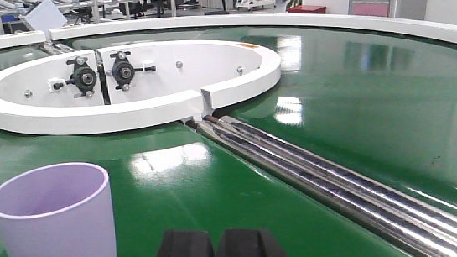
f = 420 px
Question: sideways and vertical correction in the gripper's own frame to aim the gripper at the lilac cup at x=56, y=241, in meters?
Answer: Left: 0.098m and down: 0.080m

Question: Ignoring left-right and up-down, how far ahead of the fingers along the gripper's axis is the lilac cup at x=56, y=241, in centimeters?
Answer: About 12.9cm

